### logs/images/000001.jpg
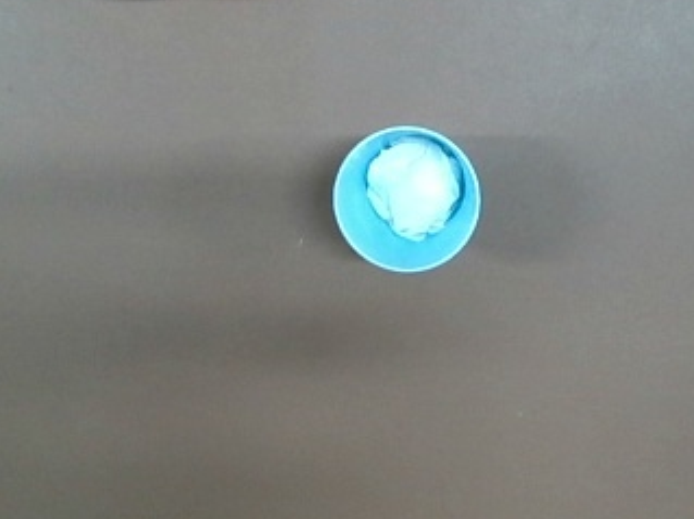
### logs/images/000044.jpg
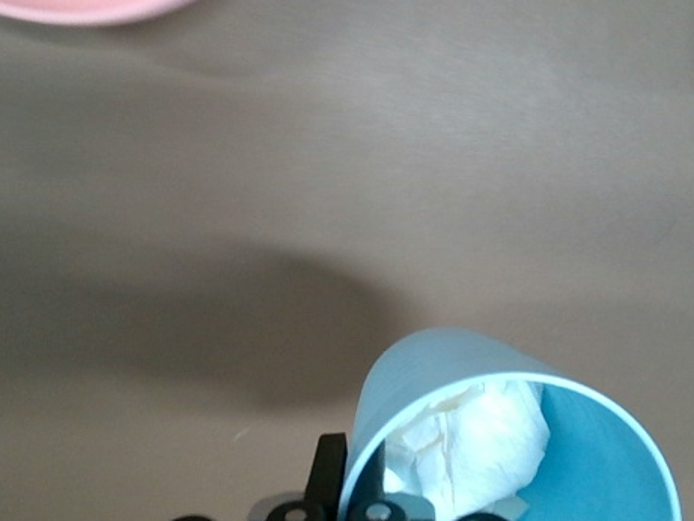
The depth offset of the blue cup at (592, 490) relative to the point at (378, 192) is -0.074 m.
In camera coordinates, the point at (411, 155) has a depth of 0.229 m.
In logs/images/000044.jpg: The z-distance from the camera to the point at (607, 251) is 0.249 m.
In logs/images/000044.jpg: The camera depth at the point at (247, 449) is 0.257 m.
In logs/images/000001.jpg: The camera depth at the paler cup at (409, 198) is 0.488 m.
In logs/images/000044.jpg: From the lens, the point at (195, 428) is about 0.251 m away.
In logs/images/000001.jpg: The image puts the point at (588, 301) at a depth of 0.509 m.
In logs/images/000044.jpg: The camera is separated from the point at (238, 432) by 0.254 m.
